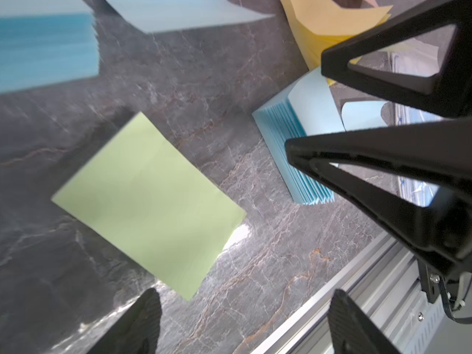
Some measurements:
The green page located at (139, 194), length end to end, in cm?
about 8.3 cm

